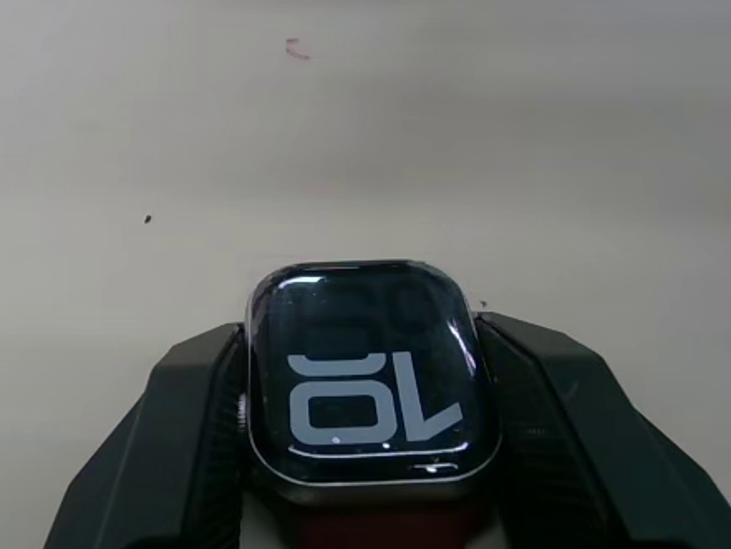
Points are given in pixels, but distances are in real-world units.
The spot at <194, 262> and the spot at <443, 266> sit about 4.8 cm from each other.
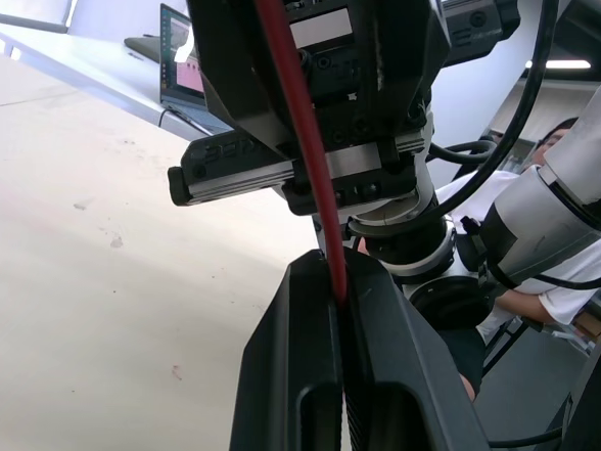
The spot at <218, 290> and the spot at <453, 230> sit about 19.0 cm from each other.
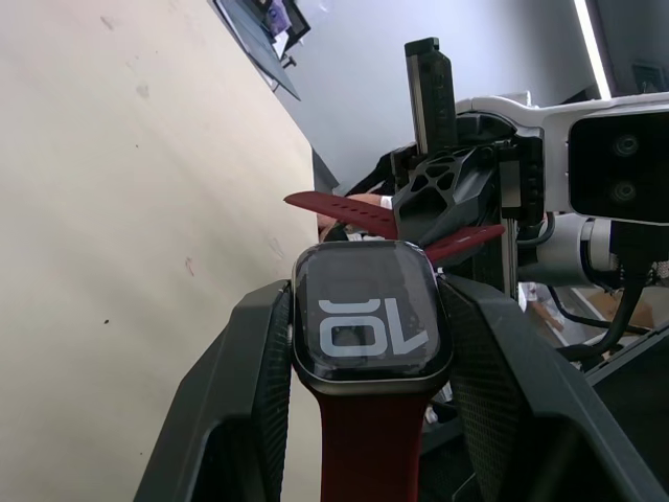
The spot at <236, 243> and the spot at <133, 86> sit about 10.6 cm from each other.
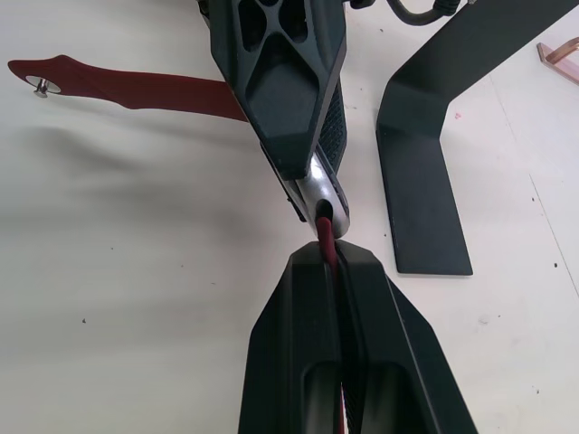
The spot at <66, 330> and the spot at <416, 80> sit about 22.1 cm from each other.
